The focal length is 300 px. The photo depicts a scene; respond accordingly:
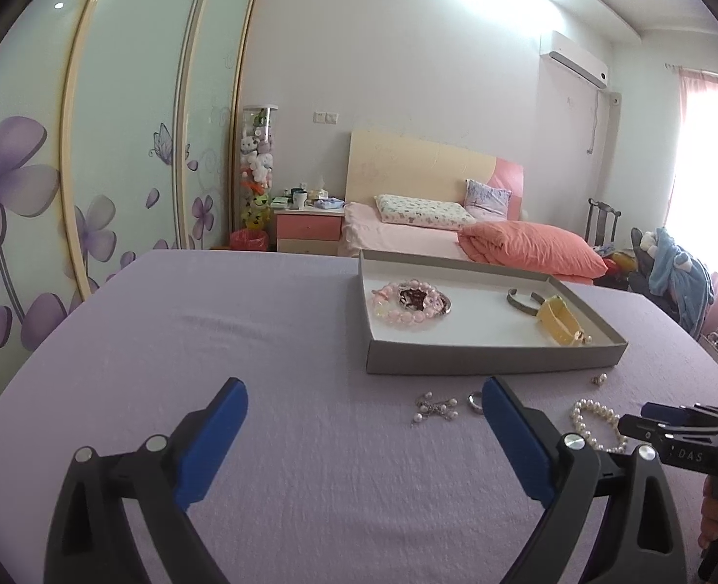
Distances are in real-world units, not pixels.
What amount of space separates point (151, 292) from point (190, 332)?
11.6cm

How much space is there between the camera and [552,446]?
0.062 m

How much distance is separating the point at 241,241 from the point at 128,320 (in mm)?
1685

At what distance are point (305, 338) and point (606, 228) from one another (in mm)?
3016

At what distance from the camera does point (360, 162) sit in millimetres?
2027

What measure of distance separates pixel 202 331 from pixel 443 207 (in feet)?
6.475

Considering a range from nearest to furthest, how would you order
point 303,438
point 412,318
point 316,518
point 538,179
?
point 316,518 → point 303,438 → point 412,318 → point 538,179

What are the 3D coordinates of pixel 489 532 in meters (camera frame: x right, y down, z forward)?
(0.075, 0.139, 0.118)

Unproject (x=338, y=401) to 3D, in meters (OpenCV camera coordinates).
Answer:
(-0.015, 0.081, 0.209)

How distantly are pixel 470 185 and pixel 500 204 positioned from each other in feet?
0.967

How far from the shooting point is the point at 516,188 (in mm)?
2164

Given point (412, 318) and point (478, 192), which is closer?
point (412, 318)

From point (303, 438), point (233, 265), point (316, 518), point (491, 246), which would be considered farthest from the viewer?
point (491, 246)

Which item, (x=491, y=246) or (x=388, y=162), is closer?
(x=491, y=246)

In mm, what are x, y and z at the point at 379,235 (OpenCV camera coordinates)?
(111, -307, 1604)

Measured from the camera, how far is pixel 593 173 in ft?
7.252

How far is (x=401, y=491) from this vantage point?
0.483 feet

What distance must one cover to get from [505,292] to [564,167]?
2766 mm

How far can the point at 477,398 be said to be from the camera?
0.720 ft

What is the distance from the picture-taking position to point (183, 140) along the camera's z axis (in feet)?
3.746

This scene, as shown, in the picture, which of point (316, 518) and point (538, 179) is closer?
point (316, 518)

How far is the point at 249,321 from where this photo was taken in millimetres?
285

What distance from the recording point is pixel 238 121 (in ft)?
5.894
